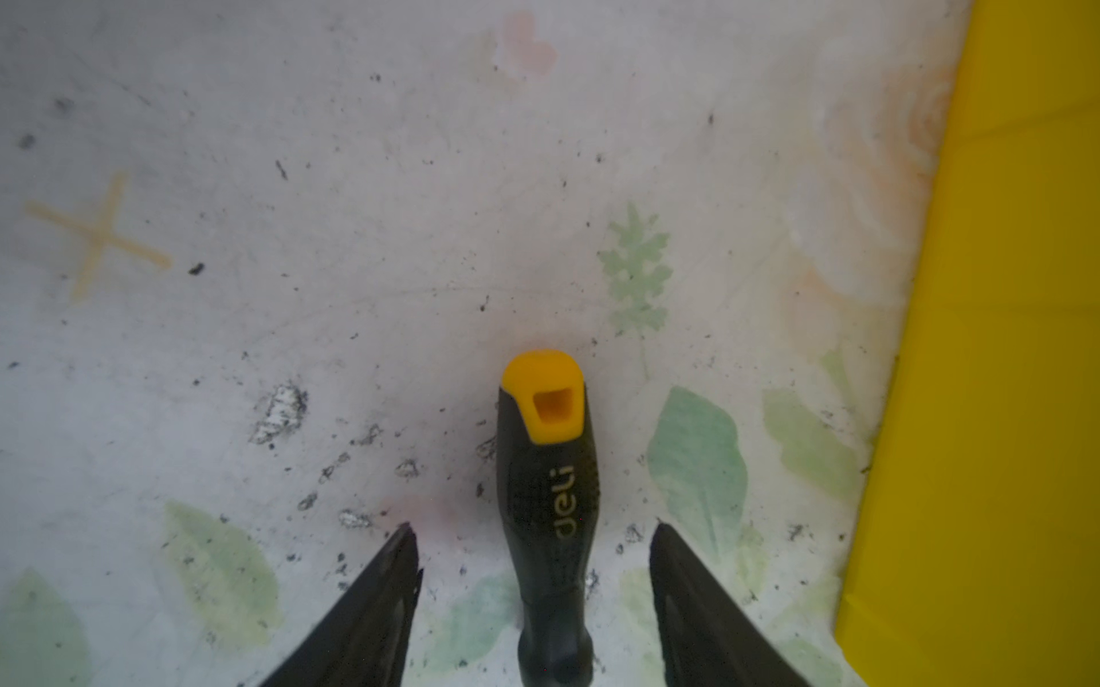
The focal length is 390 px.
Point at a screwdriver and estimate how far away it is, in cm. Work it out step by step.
Location: (547, 476)
Edge pixels: (502, 518), (597, 518)
Span in pixels = 597 − 502 = 95 px
Physical span ≈ 2.3 cm
Distance = focal length × physical span / span in pixels = 390 × 2.3 / 95 = 9.4 cm
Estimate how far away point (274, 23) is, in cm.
9.7
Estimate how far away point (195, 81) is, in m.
0.10
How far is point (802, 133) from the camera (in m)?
0.12
